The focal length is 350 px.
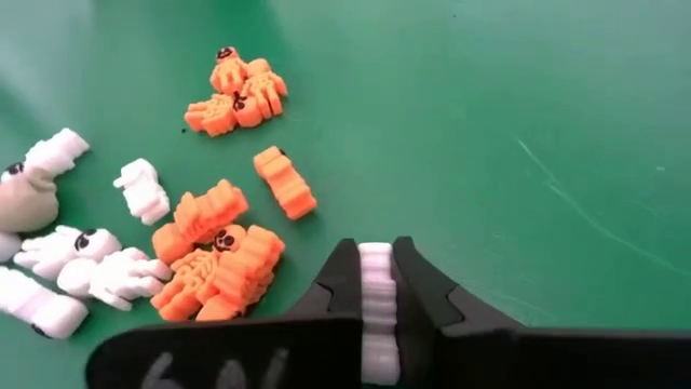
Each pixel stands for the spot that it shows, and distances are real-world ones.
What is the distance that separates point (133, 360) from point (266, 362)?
0.014 meters

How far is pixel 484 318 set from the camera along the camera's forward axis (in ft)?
0.205

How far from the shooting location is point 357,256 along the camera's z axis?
92mm

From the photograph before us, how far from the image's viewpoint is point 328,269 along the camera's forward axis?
0.270ft

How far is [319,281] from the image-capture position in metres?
0.077

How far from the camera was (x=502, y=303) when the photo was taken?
0.350ft

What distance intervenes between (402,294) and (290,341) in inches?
2.11

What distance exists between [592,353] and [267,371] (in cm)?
3.4

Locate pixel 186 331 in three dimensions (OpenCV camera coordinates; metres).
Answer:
(-0.016, 0.014, 0.035)

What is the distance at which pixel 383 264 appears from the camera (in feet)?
0.310

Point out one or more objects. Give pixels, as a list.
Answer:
- green felt-like mat (518,97)
- ribbed white trinket (376,286)

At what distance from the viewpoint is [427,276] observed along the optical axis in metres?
0.080

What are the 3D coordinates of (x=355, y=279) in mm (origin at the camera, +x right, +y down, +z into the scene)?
(1, 18, 77)

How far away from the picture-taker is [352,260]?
0.088 m
